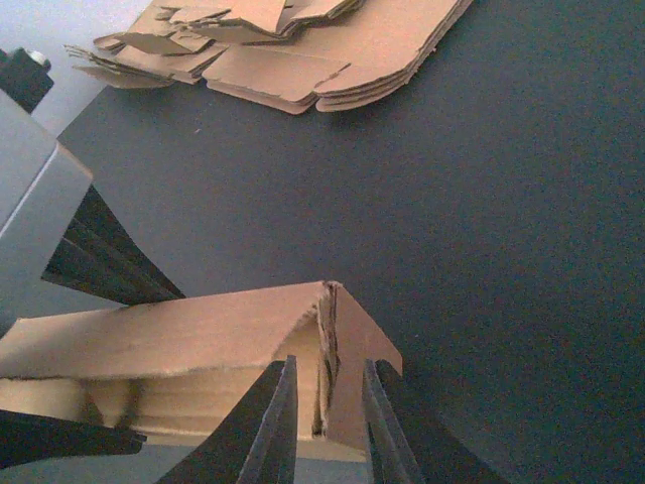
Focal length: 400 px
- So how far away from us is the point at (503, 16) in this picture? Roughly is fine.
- Its depth is about 0.29m.
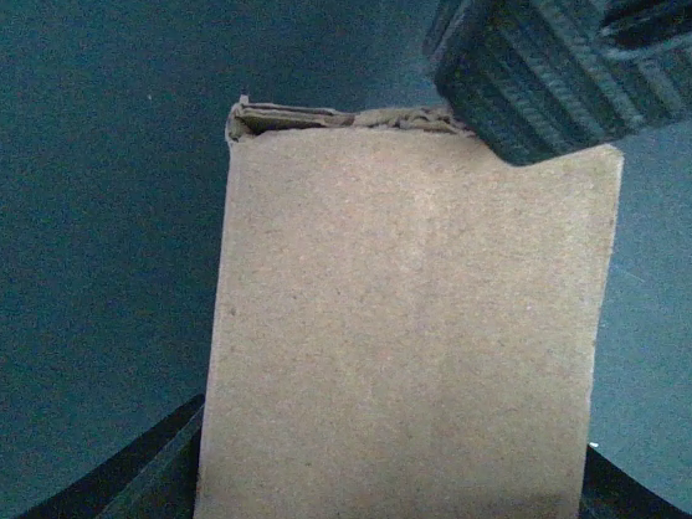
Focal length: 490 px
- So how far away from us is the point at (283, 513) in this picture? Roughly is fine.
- Its depth is about 0.07m.
